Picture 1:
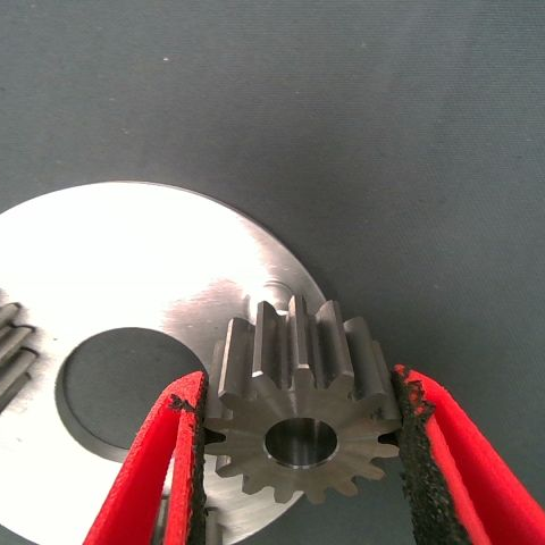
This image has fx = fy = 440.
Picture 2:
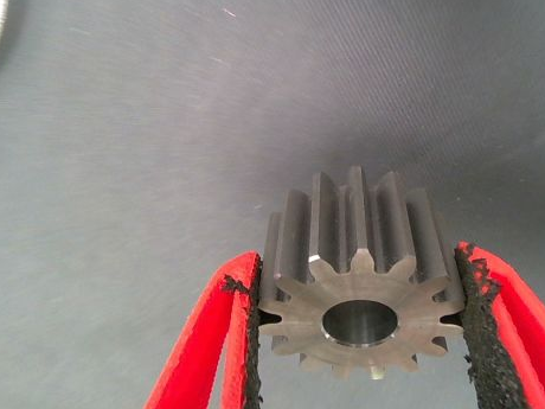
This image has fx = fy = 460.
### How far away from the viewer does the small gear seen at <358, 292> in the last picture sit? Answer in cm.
8 cm from the camera.

